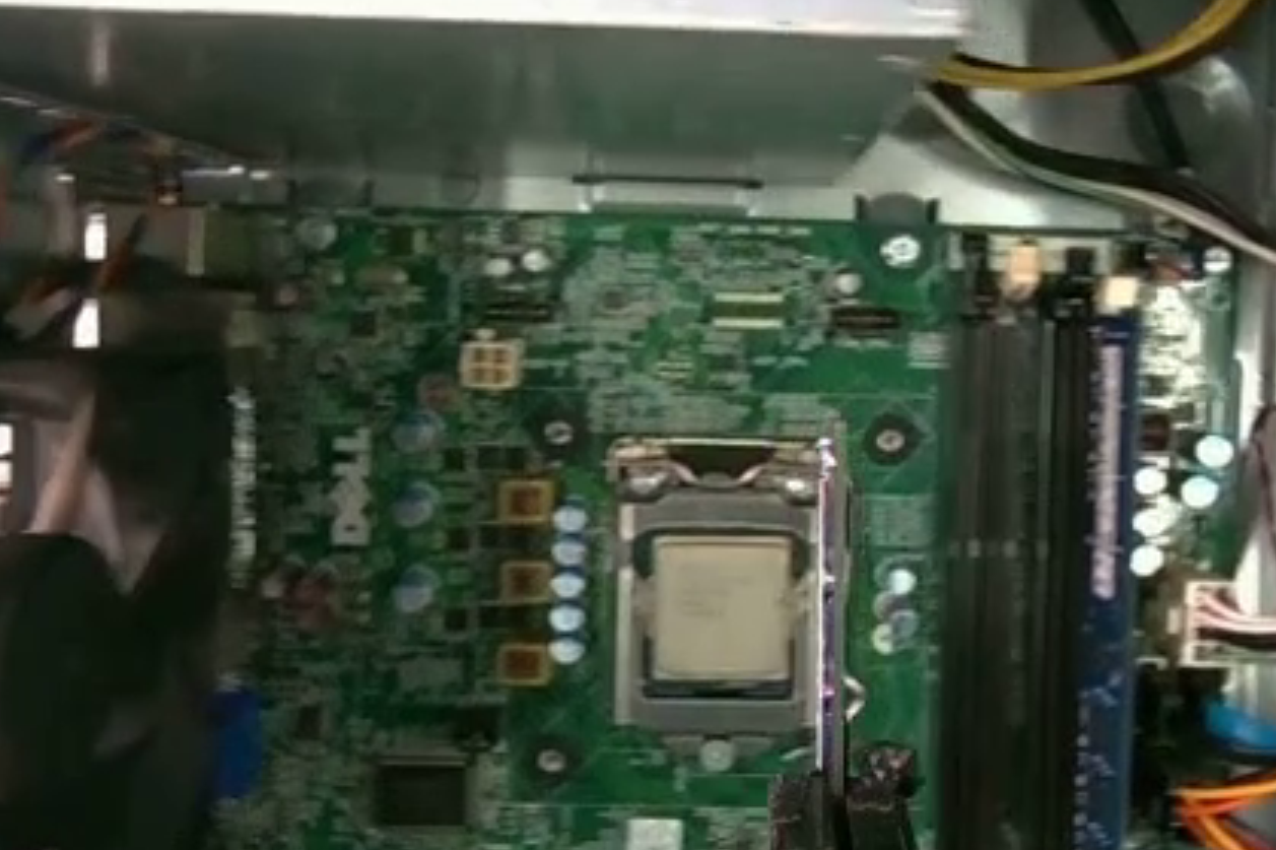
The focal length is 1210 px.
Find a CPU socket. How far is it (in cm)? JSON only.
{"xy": [723, 531], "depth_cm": 27.1}
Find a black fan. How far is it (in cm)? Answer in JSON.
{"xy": [41, 610], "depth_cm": 16.8}
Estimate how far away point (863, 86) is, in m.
0.163
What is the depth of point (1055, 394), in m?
0.270
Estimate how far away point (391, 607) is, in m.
0.273
